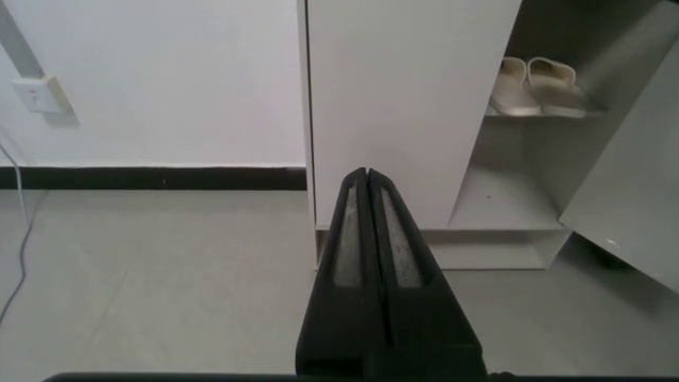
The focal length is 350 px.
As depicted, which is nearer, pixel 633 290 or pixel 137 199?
pixel 633 290

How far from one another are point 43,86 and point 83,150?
6.58 inches

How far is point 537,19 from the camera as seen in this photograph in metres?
0.639

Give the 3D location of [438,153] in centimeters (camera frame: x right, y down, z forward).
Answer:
(14.0, -5.4, 50.4)

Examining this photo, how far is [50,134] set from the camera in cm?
77.3

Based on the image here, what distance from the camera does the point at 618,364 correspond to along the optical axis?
59.8 cm

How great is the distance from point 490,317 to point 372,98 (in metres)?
0.473

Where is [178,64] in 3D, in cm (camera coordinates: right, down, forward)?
(-30.9, -24.3, 67.7)

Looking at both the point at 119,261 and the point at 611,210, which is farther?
the point at 119,261

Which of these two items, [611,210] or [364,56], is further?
[611,210]

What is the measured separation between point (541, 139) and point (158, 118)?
805 millimetres

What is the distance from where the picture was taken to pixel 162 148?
2.633 feet

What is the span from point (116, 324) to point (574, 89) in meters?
0.894

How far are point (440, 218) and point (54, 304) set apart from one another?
719 mm

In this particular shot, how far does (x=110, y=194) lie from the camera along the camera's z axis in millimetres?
851

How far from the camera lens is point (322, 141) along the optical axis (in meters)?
0.478

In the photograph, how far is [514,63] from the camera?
0.577m

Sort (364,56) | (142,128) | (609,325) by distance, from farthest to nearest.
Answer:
(142,128)
(609,325)
(364,56)

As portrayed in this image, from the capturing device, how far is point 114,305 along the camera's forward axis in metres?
0.643

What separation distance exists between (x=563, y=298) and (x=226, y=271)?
2.182 ft

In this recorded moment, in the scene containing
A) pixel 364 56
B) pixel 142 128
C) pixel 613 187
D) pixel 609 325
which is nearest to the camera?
pixel 364 56

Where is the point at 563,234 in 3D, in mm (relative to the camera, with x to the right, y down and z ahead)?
(413, 80, 650)

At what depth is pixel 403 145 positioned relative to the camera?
49.2 centimetres
